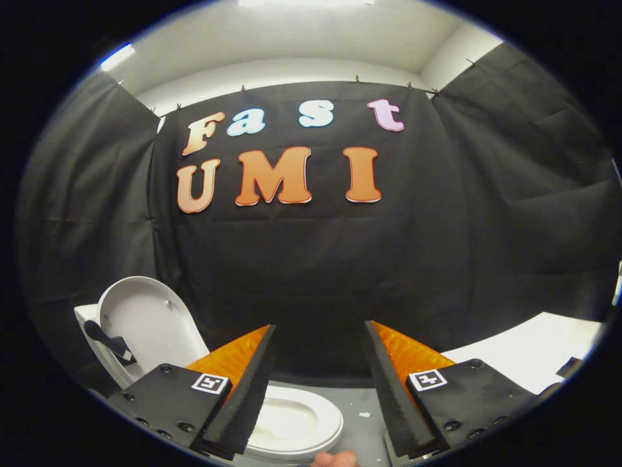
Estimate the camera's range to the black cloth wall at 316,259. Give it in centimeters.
Somewhere near 98.6 cm.
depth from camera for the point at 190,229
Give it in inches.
43.7 in.
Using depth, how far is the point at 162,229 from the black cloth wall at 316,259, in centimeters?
Roughly 101.8 cm.
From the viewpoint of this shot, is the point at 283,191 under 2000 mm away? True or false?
True
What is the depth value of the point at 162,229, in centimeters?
The point at 162,229 sits about 113.4 cm away.
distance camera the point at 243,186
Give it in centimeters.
108.1 cm.
